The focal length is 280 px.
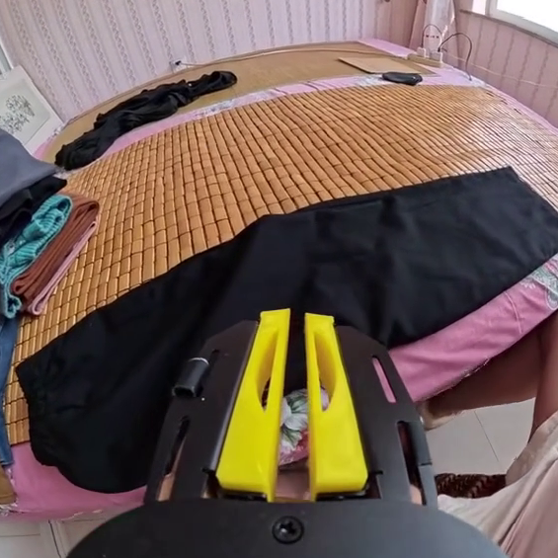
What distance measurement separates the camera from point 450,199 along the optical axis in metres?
0.466

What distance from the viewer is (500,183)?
0.496m

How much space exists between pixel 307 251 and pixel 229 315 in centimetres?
15.3

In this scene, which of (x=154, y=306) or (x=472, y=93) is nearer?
(x=154, y=306)

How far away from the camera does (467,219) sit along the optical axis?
0.430m

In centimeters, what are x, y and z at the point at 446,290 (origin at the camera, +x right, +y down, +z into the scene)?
(23.9, 1.3, 35.0)

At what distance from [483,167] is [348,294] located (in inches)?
21.02

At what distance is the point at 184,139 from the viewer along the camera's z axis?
0.772 meters

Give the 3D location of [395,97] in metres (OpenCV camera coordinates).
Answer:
(0.389, -0.647, 0.805)

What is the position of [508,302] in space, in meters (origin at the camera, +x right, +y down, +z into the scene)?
(0.361, 0.028, 0.343)

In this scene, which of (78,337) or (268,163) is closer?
(78,337)

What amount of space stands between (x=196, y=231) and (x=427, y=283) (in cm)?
41.1

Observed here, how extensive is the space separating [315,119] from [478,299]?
65.4 centimetres

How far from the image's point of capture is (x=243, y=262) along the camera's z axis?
40.6 centimetres

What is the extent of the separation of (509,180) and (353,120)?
1.462 ft

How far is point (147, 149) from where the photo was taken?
31.10 inches

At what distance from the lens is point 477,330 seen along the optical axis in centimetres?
33.5

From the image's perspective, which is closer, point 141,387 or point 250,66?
point 141,387

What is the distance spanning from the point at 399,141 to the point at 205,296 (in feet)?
1.978

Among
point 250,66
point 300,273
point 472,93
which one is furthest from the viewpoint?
point 250,66

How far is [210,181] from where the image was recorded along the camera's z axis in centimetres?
60.6

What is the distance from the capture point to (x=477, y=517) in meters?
0.191

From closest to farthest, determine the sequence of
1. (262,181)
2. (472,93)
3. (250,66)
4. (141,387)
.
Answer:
(141,387)
(262,181)
(472,93)
(250,66)
